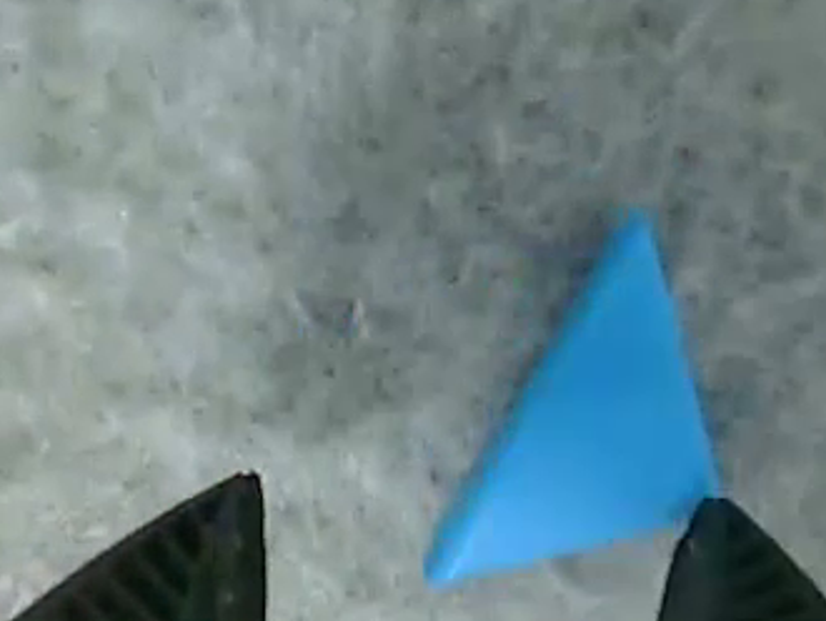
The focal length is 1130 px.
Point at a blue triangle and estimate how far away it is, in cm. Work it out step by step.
Pixel: (596, 414)
Endpoints: (520, 390), (704, 498)
Apparent size = sqrt((704 - 520)**2 + (498 - 390)**2) = 213 px
Physical size ~ 2.3 cm
Distance = focal length * physical size / apparent size = 1130 * 2.3 / 213 = 12.2 cm
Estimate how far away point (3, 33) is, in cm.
11.8
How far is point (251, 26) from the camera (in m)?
0.117
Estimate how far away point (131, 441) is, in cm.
13.4
